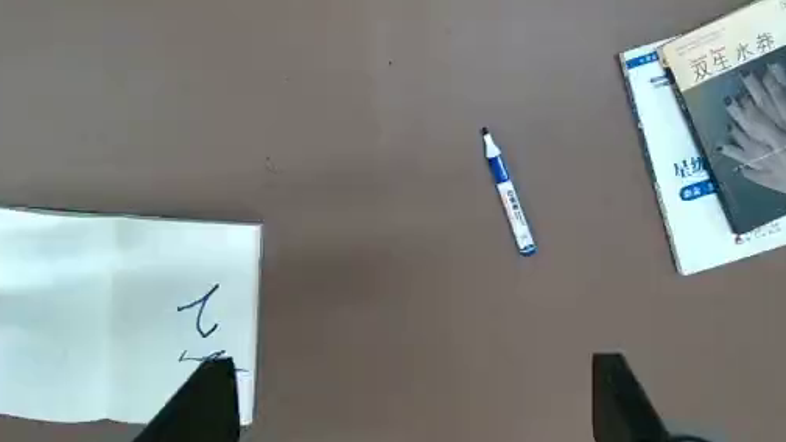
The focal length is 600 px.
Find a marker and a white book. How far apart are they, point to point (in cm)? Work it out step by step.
Marker: at (494, 159), depth ≈ 60.9 cm
White book: at (97, 312), depth ≈ 60.2 cm
Offset in the image plane ≈ 42.8 cm
Depth offset = 60.9 - 60.2 = 0.7 cm
Total distance = √(offset in the image plane² + depth offset²) = √(42.8² + 0.7²) = 42.8 cm
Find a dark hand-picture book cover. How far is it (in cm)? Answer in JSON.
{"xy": [764, 78], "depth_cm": 59.0}
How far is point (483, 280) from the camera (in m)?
0.624
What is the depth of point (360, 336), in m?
0.624
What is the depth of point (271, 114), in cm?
60.6
